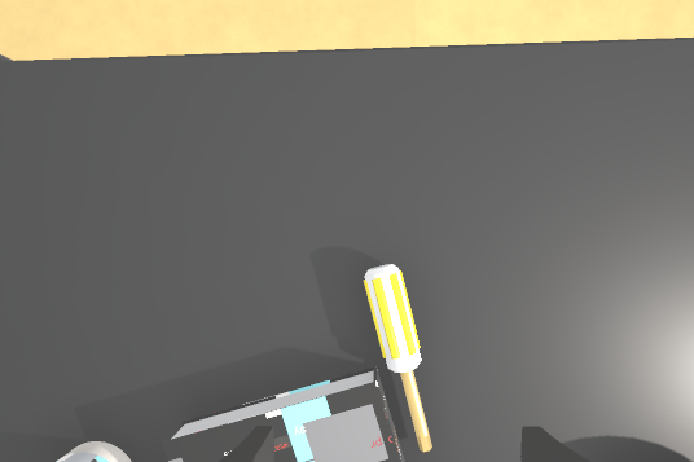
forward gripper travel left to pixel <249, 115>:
0.14 metres
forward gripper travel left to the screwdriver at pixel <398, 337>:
0.12 metres
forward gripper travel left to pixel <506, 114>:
0.14 metres
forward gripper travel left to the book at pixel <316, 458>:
0.11 metres
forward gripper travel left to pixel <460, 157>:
0.14 metres
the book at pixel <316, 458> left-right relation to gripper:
left
